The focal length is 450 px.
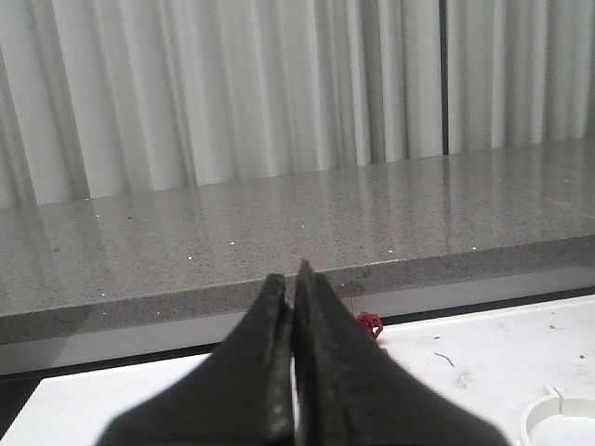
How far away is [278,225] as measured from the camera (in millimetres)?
828

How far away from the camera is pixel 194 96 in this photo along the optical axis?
3.810ft

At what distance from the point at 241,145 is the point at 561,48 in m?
0.90

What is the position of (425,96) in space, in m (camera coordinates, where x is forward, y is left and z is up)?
(1.225, -0.340, 0.284)

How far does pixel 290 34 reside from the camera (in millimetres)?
1162

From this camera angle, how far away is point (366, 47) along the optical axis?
1186mm

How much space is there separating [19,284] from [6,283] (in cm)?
2.9

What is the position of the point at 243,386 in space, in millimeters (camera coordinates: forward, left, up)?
(69, 8, -28)

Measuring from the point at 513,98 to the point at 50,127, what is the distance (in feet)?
4.02

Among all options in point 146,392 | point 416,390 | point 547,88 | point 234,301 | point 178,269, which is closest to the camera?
point 416,390

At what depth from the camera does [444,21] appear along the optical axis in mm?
1189

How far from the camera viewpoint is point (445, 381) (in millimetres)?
518

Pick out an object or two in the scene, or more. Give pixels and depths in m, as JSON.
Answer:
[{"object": "clamps", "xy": [558, 420], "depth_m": 0.446}]

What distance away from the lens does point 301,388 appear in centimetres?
9.6

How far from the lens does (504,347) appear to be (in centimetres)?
56.5

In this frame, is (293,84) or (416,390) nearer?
(416,390)

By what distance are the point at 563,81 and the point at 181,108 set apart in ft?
3.41

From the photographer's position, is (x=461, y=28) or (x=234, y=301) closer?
(x=234, y=301)
